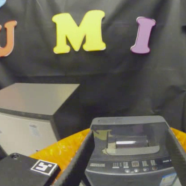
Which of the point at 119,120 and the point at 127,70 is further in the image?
the point at 127,70

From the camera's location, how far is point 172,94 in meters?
0.901

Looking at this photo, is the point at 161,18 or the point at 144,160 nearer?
the point at 144,160

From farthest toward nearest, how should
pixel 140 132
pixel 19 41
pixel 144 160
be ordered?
pixel 19 41
pixel 140 132
pixel 144 160

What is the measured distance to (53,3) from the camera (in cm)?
79.3

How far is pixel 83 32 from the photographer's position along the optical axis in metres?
0.864

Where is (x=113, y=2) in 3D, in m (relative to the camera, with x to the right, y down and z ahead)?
(0.092, -0.677, 0.766)

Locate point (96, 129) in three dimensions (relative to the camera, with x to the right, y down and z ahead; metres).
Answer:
(0.010, 0.201, 0.678)

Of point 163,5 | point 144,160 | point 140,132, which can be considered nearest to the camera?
point 144,160

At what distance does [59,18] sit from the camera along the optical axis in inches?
32.71

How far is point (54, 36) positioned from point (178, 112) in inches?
42.27

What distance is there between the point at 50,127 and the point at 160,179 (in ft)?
1.457

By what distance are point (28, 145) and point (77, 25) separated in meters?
0.829

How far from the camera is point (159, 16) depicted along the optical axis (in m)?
0.775

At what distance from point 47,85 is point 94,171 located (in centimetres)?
48.1

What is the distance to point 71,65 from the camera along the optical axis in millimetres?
961

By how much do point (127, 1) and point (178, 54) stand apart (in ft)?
1.820

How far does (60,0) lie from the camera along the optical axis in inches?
30.80

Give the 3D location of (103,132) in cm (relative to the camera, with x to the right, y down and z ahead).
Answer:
(3.8, 21.6, 66.4)

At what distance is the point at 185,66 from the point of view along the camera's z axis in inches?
31.66

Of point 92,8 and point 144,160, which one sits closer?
point 144,160

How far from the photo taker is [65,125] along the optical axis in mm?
477

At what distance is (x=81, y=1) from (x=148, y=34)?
53.3 cm
